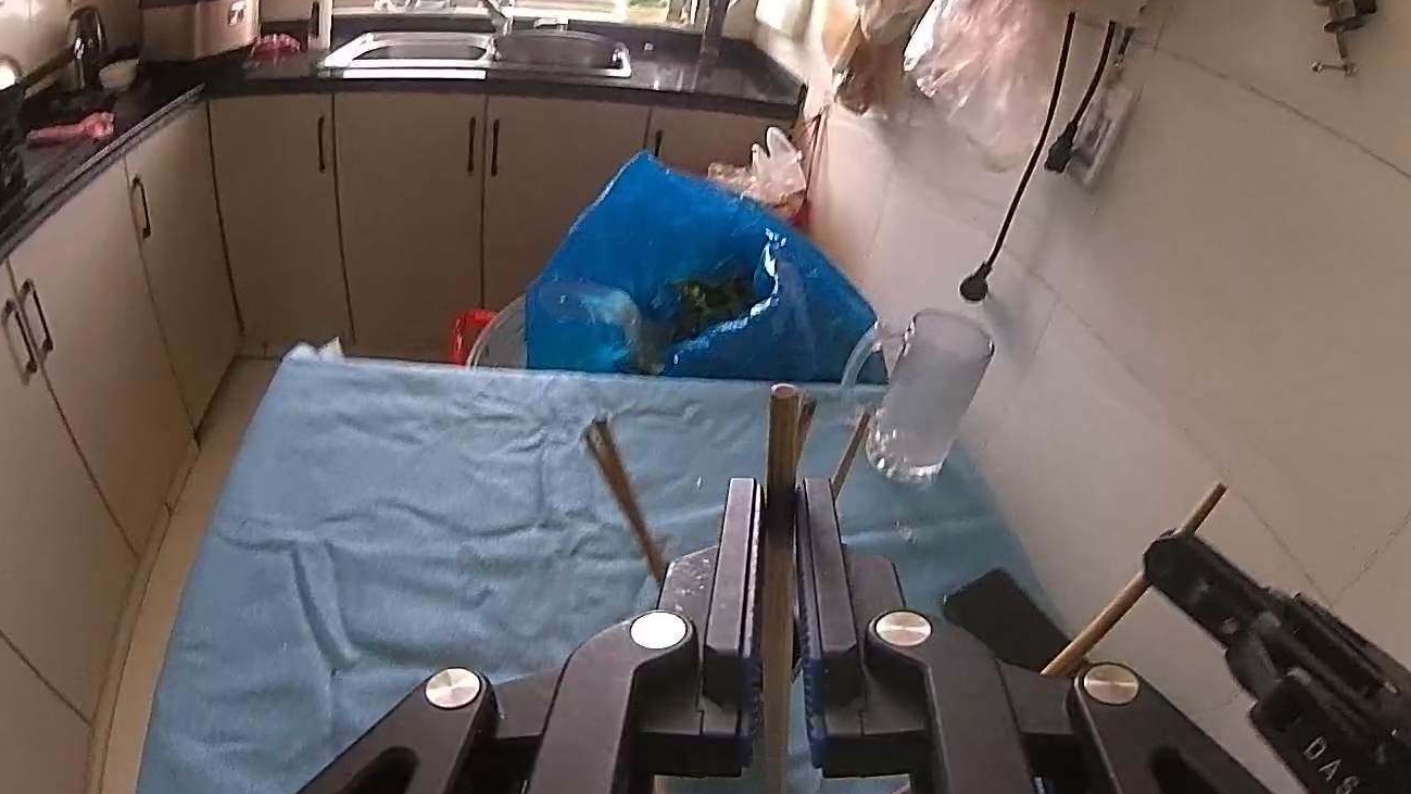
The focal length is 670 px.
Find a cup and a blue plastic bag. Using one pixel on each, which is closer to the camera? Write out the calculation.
Cup: at (940, 365), depth ≈ 56.8 cm
Blue plastic bag: at (602, 306), depth ≈ 83.8 cm
Comparison: 56.8 < 83.8
Closer to the camera: cup
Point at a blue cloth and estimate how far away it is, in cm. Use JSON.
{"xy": [408, 521], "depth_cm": 44.3}
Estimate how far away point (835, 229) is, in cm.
128.8
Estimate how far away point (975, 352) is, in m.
0.581
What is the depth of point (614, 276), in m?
0.850
